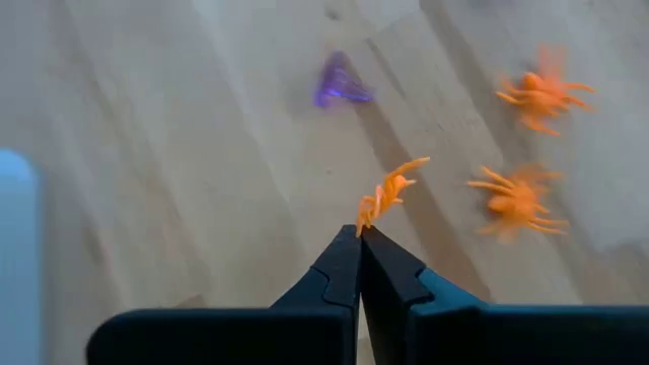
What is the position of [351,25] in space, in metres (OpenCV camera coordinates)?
(0.009, -0.068, 0.142)

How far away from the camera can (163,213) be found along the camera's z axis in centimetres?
15.1

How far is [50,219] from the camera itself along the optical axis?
160 millimetres

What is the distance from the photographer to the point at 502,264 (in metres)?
0.127

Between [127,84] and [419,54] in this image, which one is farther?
[127,84]

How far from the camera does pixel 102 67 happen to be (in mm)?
160

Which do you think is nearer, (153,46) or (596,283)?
(596,283)

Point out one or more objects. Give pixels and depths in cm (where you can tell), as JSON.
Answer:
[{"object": "orange spider", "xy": [390, 191]}, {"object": "purple trinket", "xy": [340, 83], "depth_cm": 14.1}]

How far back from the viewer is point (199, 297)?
0.478ft

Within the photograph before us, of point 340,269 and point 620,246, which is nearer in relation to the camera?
point 340,269

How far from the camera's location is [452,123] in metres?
0.133

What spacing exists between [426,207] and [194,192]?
10.2 centimetres

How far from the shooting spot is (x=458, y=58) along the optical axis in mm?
134

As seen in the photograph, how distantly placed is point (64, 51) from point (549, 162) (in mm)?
230

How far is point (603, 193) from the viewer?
12.2 cm

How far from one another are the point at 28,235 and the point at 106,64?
0.291 feet

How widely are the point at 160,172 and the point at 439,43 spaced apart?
13.6 centimetres

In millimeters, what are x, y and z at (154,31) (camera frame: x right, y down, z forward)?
(-85, -72, 157)
